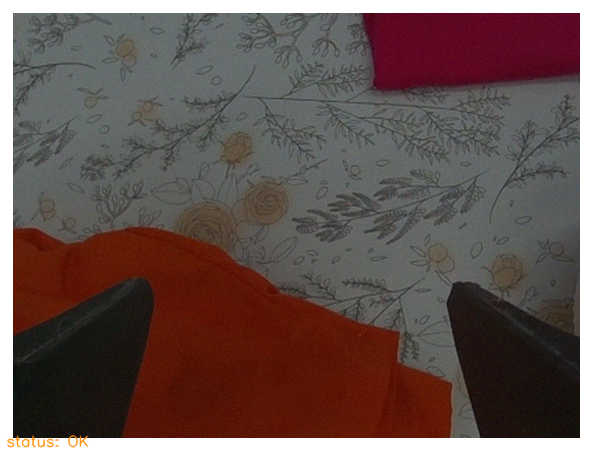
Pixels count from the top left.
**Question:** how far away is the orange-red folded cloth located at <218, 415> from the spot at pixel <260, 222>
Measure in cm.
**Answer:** 11.3 centimeters

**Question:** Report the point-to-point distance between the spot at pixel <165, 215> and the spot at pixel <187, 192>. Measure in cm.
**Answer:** 2.0 centimeters

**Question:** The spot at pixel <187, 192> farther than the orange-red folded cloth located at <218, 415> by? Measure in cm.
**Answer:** 7.2 centimeters

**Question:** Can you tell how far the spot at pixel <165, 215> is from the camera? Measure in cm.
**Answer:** 33.1 centimeters

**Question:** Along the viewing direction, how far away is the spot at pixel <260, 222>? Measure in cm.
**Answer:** 32.1 centimeters

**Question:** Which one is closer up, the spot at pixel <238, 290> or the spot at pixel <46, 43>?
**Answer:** The spot at pixel <238, 290>

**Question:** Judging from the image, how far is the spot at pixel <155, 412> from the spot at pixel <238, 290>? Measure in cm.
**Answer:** 7.3 centimeters

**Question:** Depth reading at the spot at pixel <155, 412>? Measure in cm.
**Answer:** 26.4 centimeters

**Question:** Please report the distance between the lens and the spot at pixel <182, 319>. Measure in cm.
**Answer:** 27.7 centimeters

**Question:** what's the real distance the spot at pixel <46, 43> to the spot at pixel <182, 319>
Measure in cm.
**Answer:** 22.4 centimeters

